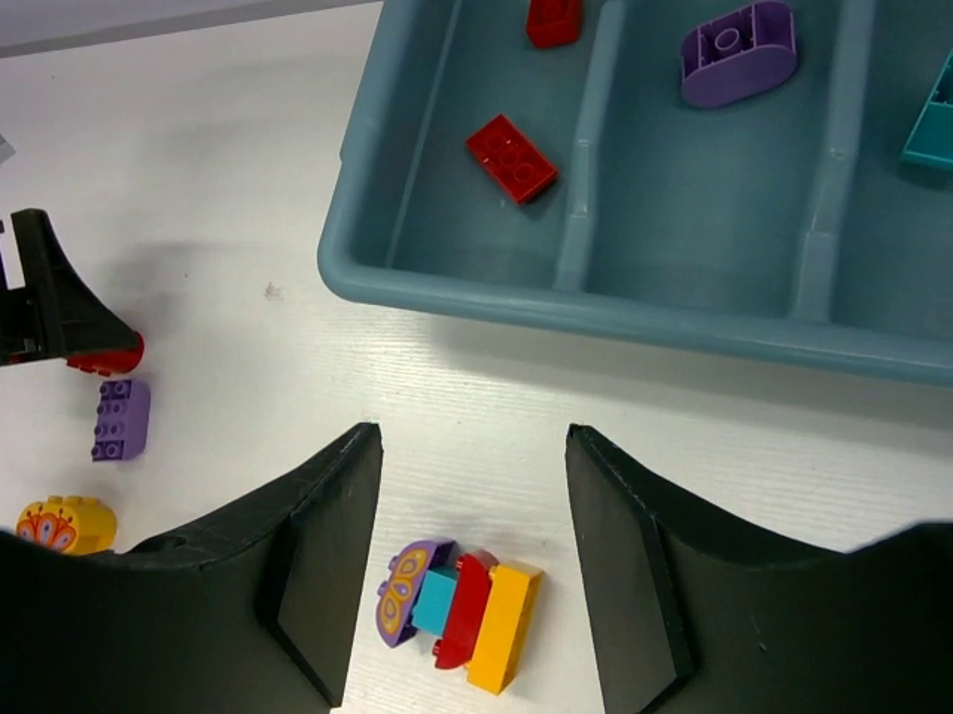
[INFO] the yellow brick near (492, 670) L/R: right
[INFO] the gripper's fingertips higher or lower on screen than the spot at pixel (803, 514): higher
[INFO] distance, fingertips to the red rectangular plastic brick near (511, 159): 28.1 cm
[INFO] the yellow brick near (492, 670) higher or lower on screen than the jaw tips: lower
